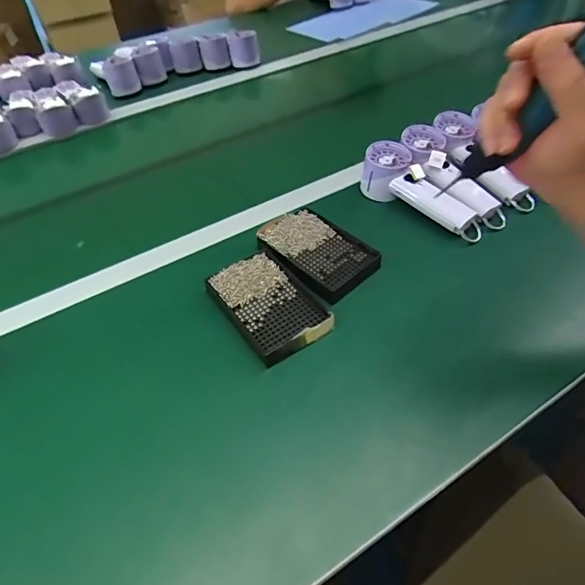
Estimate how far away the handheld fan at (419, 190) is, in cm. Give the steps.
Opposite edges: (361, 177), (481, 230)
Physical span ≈ 17.9 cm
Apparent span = √((481 − 361)² + (230 − 177)²) = 131 px
Focal length ≈ 440 px
Distance = focal length × physical span ÷ apparent span = 440 × 17.9 ÷ 131 = 60.1 cm
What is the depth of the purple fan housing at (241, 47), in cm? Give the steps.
Opposite edges: (243, 30), (243, 69)
Physical span ≈ 8.8 cm
Apparent span = 69 − 30 = 39 px
Distance = focal length × physical span ÷ apparent span = 440 × 8.8 ÷ 39 = 99.3 cm
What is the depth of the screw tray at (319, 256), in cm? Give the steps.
Opposite edges: (282, 215), (358, 285)
Physical span ≈ 13.1 cm
Apparent span = √((358 − 282)² + (285 − 215)²) = 103 px
Distance = focal length × physical span ÷ apparent span = 440 × 13.1 ÷ 103 = 56.0 cm
